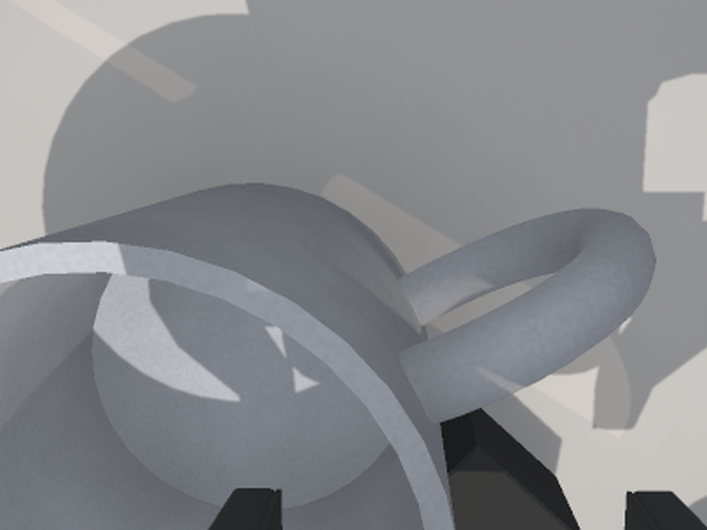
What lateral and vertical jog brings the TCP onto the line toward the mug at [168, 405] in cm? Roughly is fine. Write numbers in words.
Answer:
six centimetres left; one centimetre up
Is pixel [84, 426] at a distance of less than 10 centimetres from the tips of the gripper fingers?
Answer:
yes
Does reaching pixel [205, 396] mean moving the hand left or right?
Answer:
left
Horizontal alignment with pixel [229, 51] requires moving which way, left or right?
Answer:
left
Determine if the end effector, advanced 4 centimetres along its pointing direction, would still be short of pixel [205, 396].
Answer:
no
